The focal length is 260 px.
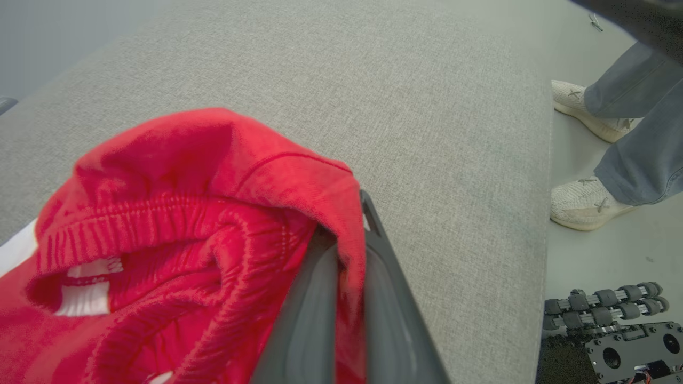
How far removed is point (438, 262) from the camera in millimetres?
146

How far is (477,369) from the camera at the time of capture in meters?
0.125

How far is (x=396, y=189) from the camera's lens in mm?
164
